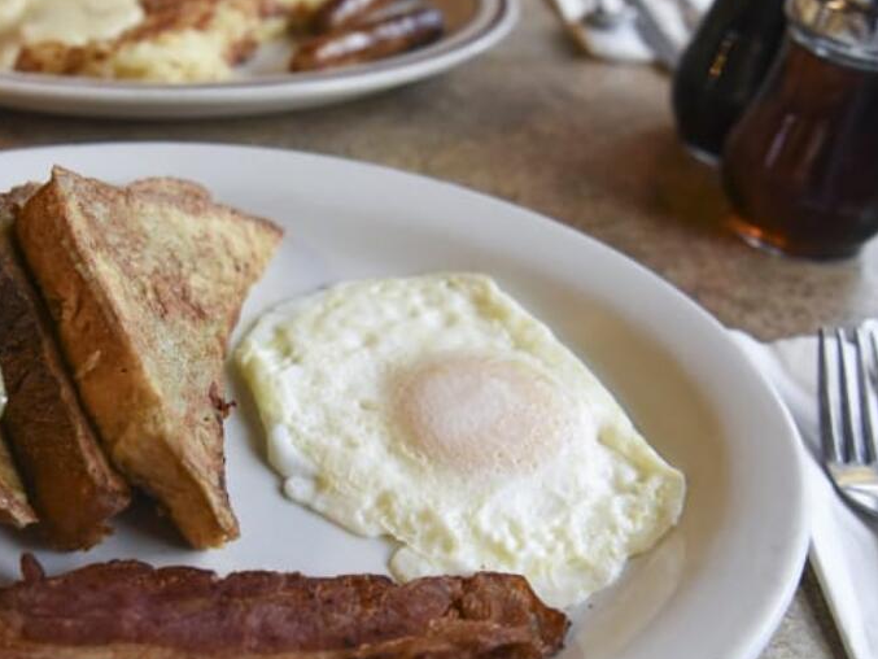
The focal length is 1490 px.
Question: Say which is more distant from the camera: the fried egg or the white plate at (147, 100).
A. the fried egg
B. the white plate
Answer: B

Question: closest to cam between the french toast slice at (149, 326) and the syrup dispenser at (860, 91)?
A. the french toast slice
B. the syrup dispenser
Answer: A

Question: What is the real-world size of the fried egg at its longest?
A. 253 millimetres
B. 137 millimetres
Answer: B

